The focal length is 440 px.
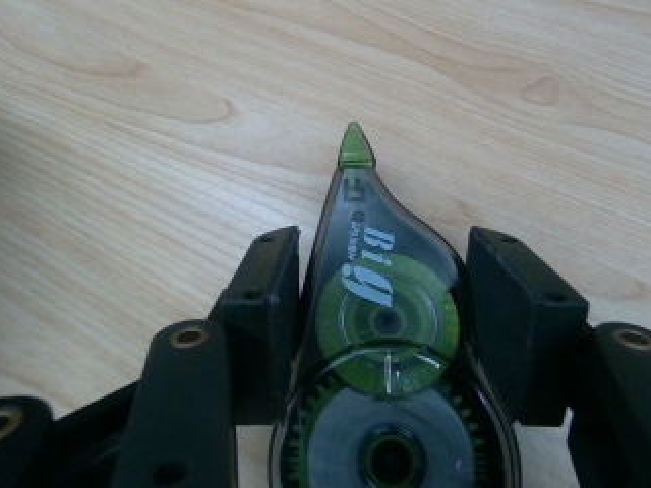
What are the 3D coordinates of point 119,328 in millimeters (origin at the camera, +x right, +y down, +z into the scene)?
(-54, 22, 117)

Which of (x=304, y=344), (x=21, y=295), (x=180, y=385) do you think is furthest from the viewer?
(x=21, y=295)

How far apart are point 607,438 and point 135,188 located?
132mm

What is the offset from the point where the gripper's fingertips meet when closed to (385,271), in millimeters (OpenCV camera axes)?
(-1, -1, -30)

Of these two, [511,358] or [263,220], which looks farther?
[263,220]

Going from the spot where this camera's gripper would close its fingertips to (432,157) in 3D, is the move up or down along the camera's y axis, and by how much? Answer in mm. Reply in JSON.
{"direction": "up", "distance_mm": 34}

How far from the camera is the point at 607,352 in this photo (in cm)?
6.2

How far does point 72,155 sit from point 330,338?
0.379 feet

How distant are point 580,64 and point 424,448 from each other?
0.150 metres

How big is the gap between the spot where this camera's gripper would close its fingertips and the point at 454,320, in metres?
0.036

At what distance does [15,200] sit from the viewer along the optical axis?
0.451 ft

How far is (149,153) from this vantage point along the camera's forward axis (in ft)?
0.472

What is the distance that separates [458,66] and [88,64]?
0.136m

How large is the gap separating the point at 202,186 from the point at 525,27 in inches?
5.27

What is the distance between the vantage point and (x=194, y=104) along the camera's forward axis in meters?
0.153

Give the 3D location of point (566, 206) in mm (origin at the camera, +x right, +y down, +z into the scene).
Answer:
(71, -11, 128)

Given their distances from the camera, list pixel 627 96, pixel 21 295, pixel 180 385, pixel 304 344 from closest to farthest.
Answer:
1. pixel 180 385
2. pixel 304 344
3. pixel 21 295
4. pixel 627 96

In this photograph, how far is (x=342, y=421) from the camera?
0.072 meters

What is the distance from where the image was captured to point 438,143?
14.1cm

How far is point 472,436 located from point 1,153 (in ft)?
0.532

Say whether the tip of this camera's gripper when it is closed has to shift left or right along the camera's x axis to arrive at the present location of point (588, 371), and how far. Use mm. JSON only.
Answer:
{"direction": "right", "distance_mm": 27}

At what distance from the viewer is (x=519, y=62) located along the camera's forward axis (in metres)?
0.156

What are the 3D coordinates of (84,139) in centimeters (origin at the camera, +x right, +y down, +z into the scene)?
(-7.9, -3.5, 14.8)

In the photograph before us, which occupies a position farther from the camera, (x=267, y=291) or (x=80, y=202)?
(x=80, y=202)

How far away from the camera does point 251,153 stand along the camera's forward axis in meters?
0.142

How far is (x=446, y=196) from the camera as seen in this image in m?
0.131
